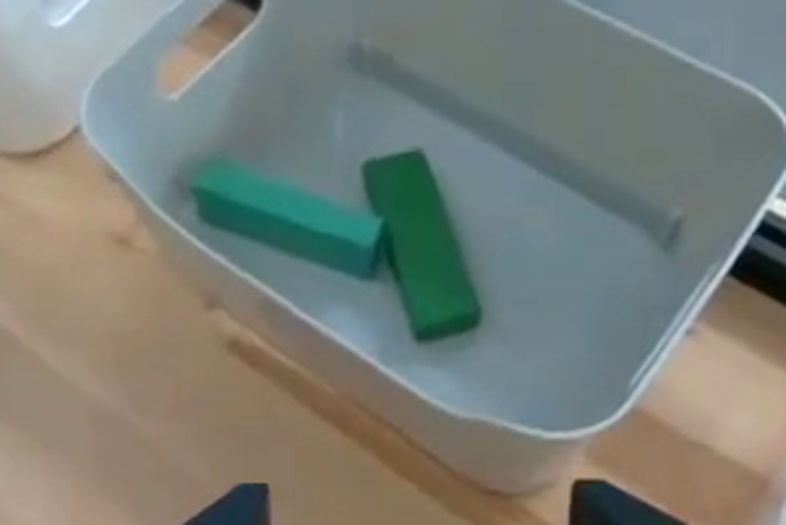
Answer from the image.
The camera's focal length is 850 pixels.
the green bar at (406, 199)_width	2.7 centimeters
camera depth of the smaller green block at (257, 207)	31.7 centimeters
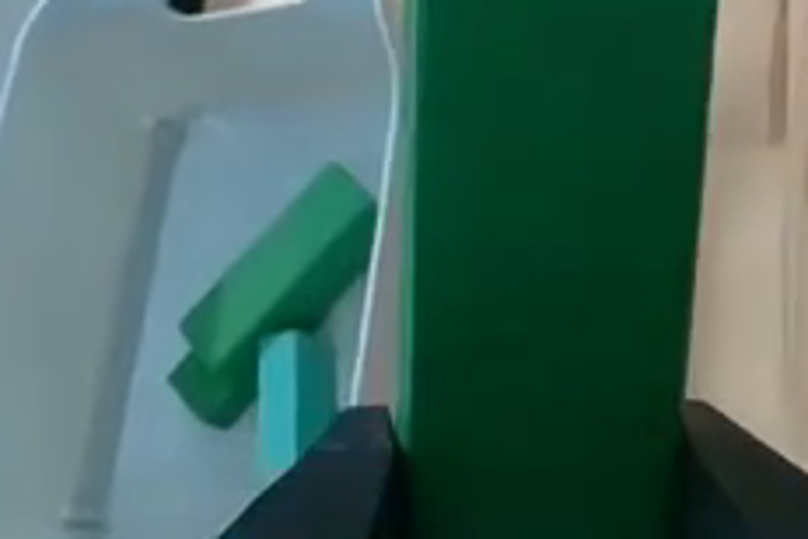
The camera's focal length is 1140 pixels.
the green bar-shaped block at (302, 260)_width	3.3 centimeters
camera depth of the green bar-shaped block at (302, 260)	35.8 centimeters
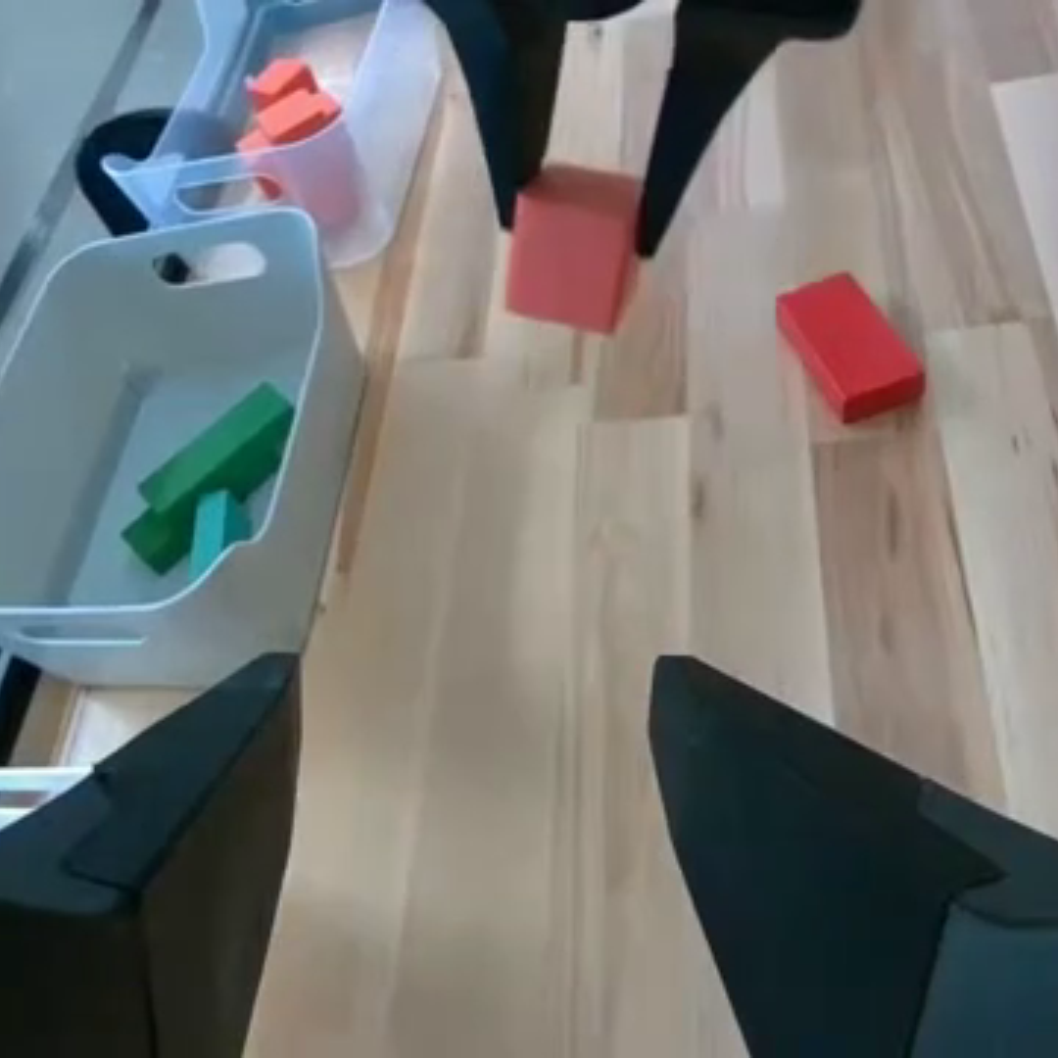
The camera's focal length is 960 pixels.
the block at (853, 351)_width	3.6 centimeters
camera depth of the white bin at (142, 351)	48.2 centimeters
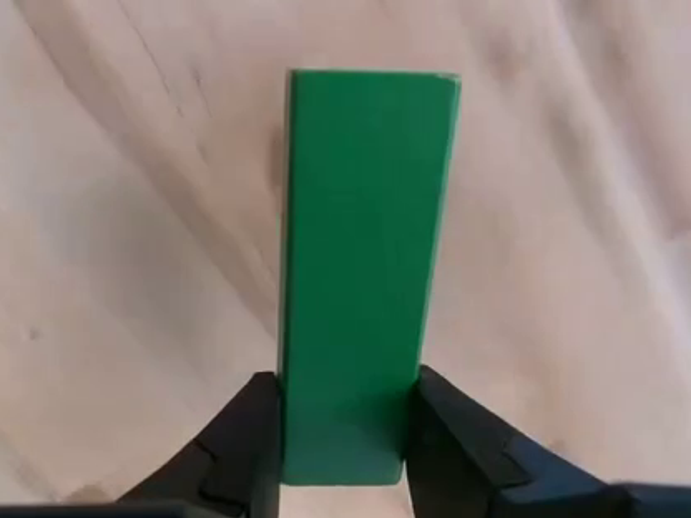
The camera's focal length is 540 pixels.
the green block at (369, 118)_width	2.4 centimeters
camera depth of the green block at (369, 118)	8.0 centimeters
